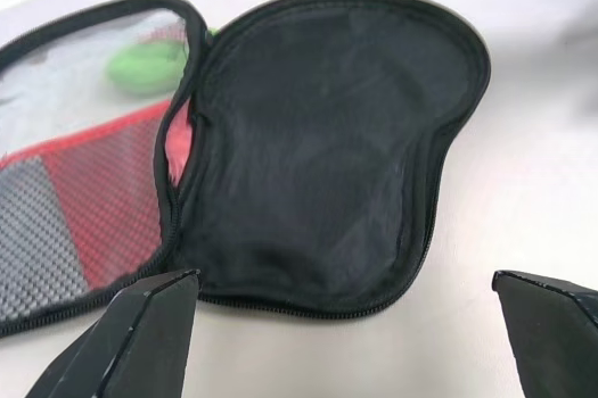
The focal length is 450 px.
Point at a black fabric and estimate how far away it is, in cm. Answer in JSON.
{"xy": [336, 97], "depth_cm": 26.1}
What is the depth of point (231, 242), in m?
0.20
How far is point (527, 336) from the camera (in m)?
0.09
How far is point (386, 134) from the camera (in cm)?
23.6
